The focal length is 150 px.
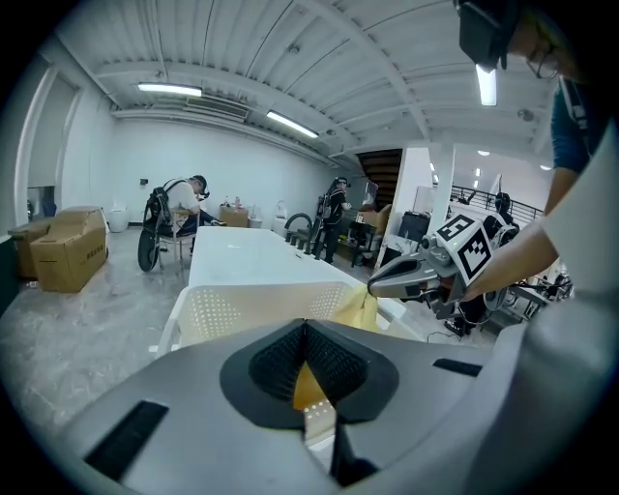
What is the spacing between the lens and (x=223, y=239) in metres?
1.357

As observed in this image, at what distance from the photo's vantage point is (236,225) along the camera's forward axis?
3305mm

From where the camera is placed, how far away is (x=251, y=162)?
3.561 metres

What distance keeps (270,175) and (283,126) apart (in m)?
1.439

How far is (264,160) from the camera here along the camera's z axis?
12.215 feet

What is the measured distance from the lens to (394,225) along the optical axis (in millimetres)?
2997

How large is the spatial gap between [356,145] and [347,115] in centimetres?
107.4

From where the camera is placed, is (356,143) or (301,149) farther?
(301,149)

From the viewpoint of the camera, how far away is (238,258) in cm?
144.9

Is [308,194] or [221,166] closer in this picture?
[221,166]

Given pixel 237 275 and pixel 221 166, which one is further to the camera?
pixel 221 166

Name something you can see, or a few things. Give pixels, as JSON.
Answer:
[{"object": "basket", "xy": [260, 305]}]

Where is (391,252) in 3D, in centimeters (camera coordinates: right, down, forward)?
(147.8, 9.6, 243.3)

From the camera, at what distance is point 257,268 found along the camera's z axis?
1559 mm

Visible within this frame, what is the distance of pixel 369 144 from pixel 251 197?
344.9 centimetres

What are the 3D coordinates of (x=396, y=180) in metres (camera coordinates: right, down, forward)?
(2.616, -2.030, 3.800)

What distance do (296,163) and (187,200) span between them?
150.48 inches

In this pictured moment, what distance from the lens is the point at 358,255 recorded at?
125.10 inches
